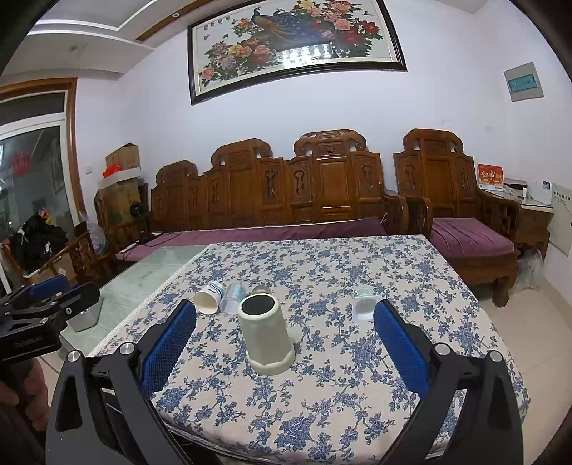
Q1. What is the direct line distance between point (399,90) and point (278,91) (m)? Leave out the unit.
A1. 0.922

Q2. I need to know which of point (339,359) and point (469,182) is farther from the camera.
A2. point (469,182)

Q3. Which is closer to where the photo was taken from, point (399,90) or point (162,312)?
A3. point (162,312)

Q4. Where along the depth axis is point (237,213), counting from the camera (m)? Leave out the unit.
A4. 1.719

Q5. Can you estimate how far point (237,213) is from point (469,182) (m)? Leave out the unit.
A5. 1.860

